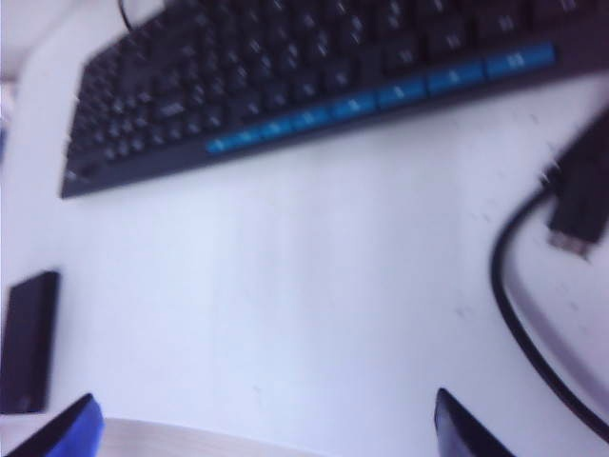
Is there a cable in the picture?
Yes, there is.
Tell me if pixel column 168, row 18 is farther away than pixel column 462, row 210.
yes
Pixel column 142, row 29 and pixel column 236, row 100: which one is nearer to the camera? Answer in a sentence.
Measured from the camera, the closer of pixel column 142, row 29 and pixel column 236, row 100 is pixel column 236, row 100.
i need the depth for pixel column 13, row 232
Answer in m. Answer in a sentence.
From where the picture was taken, pixel column 13, row 232 is about 0.476 meters away.
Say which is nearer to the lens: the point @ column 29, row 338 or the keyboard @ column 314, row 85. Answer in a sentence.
Of the point @ column 29, row 338 and the keyboard @ column 314, row 85, nearest the camera position is the keyboard.
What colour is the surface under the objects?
White.
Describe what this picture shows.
A blurry view of a white surface with a dark keyboard along the top, a cable with a connector on the right, and a small dark rectangular object on the left.
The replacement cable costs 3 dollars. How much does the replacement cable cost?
The replacement cable costs 3 dollars.
